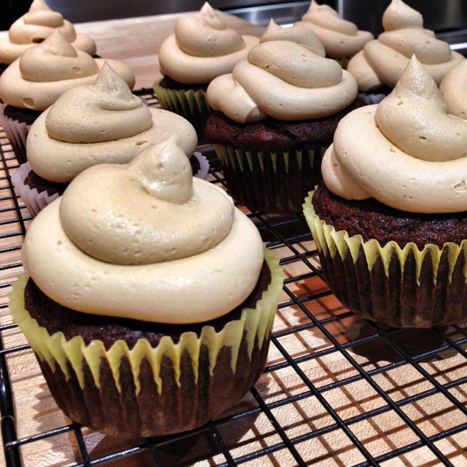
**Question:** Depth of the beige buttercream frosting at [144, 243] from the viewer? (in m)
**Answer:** Around 0.271 meters

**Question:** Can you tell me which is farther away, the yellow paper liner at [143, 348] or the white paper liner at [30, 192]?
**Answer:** The white paper liner

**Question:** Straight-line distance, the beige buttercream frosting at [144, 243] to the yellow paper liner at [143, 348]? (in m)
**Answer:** Around 0.027 meters

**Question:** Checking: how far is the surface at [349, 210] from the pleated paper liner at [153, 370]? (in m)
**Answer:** Around 0.093 meters

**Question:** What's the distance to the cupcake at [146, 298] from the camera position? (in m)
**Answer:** Around 0.268 meters

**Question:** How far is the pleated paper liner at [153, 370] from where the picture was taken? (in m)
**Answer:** Around 0.278 meters

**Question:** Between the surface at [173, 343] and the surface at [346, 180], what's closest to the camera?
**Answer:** The surface at [173, 343]

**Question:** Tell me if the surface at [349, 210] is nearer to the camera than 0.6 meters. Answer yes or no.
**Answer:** Yes

